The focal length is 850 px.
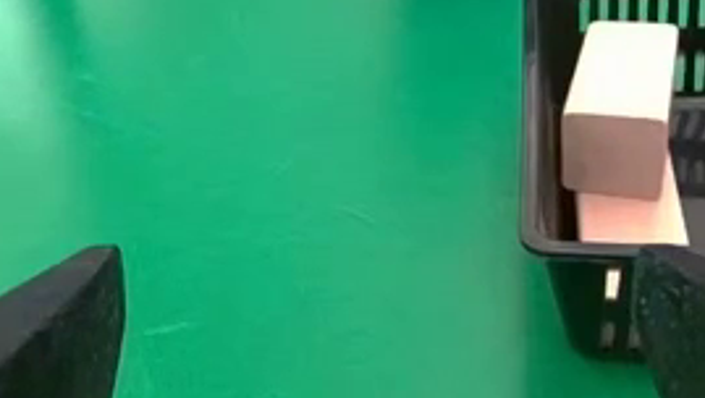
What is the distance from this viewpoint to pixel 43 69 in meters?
0.415

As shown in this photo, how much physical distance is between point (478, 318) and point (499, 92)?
0.124m

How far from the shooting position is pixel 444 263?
0.276 meters

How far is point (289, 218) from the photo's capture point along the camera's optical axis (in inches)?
11.88

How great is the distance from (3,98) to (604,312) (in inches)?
11.83

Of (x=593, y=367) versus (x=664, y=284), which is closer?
(x=664, y=284)

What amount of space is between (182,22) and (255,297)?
0.213 m

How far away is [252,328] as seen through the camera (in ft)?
0.864

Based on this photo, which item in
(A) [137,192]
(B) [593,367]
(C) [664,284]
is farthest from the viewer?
(A) [137,192]

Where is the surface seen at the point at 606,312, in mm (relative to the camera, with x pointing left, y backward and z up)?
(-63, -218, -28)

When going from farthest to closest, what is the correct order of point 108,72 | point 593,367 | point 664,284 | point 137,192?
point 108,72 > point 137,192 > point 593,367 > point 664,284

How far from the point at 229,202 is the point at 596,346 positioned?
0.461 feet

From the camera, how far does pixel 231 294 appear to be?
0.275 meters

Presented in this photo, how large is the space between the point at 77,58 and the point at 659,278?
0.369 metres

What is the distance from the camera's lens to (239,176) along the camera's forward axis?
1.064ft

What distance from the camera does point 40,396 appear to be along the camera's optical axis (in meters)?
0.079

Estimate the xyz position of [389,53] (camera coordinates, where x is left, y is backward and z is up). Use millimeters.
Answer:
(-16, -386, 67)

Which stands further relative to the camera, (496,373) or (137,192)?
(137,192)

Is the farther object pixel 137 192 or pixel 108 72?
pixel 108 72

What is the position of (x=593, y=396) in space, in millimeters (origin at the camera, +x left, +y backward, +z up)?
(-62, -231, -51)

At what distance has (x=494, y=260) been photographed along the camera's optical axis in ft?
0.900

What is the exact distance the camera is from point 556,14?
0.312 m

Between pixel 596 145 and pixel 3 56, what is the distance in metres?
0.320
